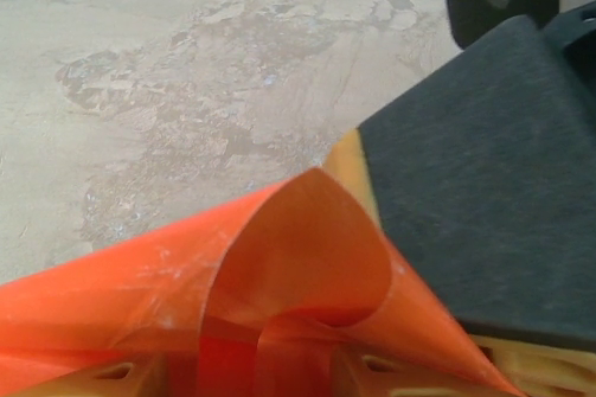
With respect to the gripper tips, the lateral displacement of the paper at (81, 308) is 0.03 metres to the left.
